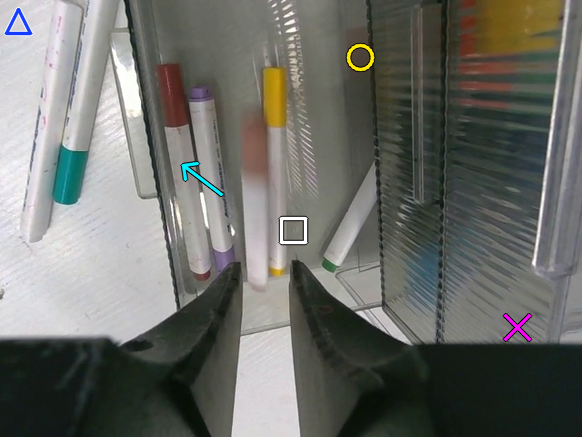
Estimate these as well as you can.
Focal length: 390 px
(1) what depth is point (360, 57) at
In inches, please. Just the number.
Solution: 9.0
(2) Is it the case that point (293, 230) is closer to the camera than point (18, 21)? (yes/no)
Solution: no
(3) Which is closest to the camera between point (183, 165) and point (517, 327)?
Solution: point (517, 327)
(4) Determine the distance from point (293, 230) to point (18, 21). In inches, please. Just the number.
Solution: 7.1
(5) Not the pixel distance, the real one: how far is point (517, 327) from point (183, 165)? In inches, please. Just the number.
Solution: 6.5
